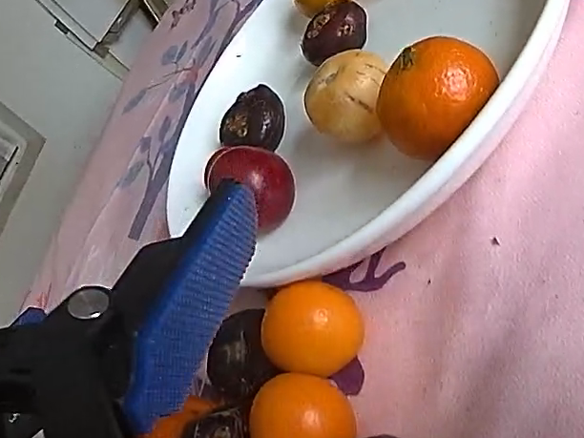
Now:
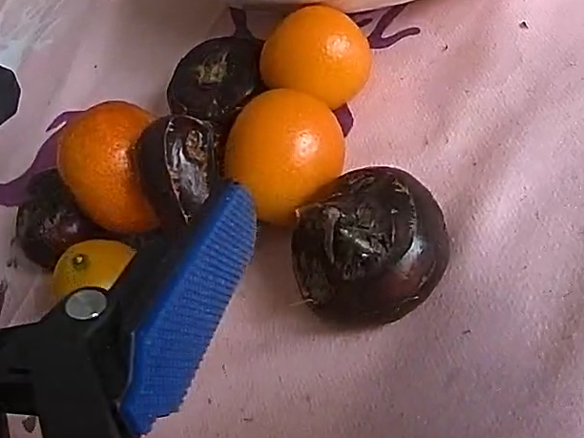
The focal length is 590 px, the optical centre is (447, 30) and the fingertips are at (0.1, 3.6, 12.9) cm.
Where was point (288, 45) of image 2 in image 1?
[279, 328]
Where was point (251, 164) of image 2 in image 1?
out of view
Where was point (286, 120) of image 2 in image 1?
[291, 401]
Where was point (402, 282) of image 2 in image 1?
out of view
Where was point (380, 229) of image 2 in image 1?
out of view
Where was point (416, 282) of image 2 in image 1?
out of view
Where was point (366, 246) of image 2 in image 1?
out of view
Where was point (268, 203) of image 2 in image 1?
out of view
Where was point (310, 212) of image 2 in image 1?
out of view
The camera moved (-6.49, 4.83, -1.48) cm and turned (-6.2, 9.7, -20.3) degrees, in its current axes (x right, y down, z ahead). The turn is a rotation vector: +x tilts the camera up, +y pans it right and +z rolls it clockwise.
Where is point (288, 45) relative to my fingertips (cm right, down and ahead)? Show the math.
In image 1: (279, 328)
Lens distortion: too large to triangulate
Depth by eye ≈ 18.6 cm
Right of the camera = (x - centre x) * depth / focal length = (288 - 447) * 18.6 / 590 = -5.0 cm
Down from the camera = (y - centre y) * depth / focal length = (45 - 30) * 18.6 / 590 = 0.5 cm
From the fingertips = (right, down, depth) - fingertips = (-5.0, 0.5, 18.6) - (0.1, 3.6, 12.9) = (-5.1, -3.1, 5.7) cm
If I closed now, would that point be between the fingertips? no
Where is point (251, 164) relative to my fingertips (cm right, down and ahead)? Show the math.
In image 1: out of view, so can't triangulate
Depth by eye ≈ 15.8 cm
Right of the camera ≈ -5.6 cm
Down from the camera ≈ 3.8 cm
From the fingertips = (right, down, depth) - fingertips = (-5.6, 3.8, 15.8) - (0.1, 3.6, 12.9) = (-5.7, 0.2, 2.9) cm
If I closed now, would that point be between the fingertips? no
